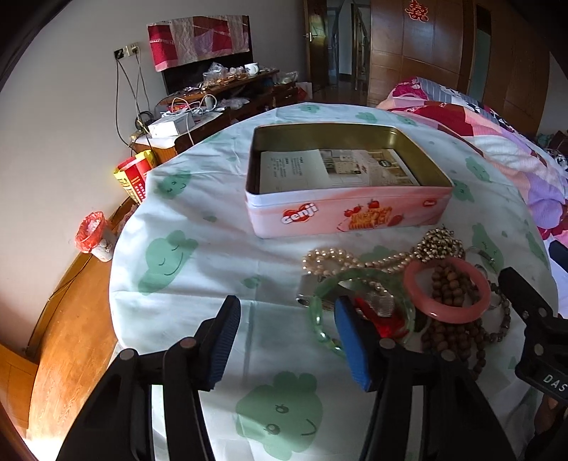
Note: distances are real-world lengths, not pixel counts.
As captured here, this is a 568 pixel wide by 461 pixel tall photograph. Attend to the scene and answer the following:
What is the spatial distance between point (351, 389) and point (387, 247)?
12.2 cm

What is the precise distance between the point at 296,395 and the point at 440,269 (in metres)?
0.135

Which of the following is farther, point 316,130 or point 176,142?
point 176,142

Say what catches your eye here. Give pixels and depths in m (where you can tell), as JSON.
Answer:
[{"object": "red ribbon", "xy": [385, 324], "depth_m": 0.112}, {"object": "sheet", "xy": [199, 270], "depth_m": 0.159}, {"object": "cluttered dresser", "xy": [220, 96]}, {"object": "pink bangle", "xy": [447, 289]}, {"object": "small bin", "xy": [94, 236]}, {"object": "open pink biscuit tin", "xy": [350, 213], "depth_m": 0.174}]

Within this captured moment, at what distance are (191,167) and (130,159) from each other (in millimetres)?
1177

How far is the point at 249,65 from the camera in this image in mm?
1110

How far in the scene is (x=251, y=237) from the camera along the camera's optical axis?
0.628ft

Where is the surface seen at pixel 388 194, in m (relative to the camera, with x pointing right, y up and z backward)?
(0.084, 0.041, -0.161)

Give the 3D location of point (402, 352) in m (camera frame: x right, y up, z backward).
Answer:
(0.043, -0.040, -0.065)

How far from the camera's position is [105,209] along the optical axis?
1014mm

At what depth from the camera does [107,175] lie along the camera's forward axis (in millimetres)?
944

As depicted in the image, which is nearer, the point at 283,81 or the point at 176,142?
the point at 176,142

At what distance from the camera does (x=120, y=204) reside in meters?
1.101

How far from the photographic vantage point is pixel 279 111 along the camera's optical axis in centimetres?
38.0

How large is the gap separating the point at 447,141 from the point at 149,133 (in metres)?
1.311

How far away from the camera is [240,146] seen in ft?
0.970

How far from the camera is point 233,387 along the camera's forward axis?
0.104 m

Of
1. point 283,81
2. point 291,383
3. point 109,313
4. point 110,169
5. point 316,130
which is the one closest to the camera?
point 291,383
